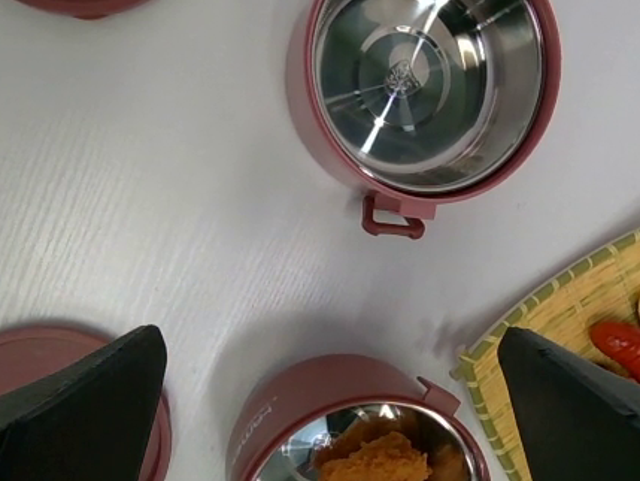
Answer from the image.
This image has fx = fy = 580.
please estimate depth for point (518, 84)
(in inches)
~13.5 inches.
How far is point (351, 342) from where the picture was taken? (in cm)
~38.3 centimetres.
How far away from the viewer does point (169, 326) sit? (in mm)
~358 millimetres.
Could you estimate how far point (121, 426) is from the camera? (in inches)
~4.7 inches.
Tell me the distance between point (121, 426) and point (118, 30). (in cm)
~27.4 centimetres.
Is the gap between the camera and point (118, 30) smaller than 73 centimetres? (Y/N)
Y.
